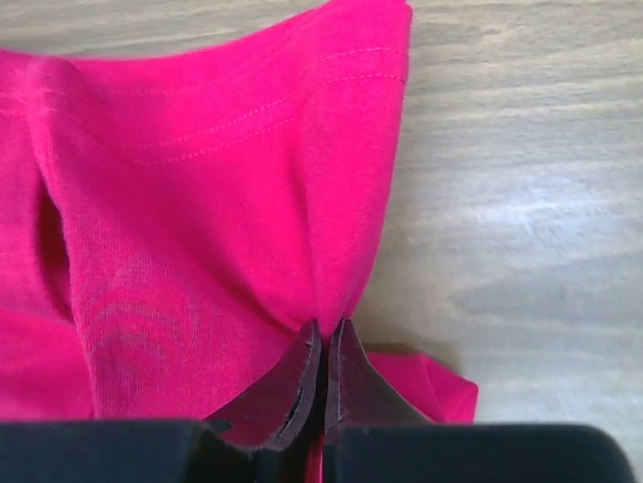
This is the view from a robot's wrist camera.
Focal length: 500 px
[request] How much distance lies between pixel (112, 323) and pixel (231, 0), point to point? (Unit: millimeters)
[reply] 122 millimeters
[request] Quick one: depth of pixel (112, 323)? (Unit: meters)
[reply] 0.157 meters
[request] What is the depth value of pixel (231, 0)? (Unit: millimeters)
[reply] 188 millimeters
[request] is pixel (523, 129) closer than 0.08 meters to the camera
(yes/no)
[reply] no
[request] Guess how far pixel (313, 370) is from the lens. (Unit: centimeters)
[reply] 10.1 centimeters
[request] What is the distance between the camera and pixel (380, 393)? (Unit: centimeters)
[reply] 8.8 centimeters
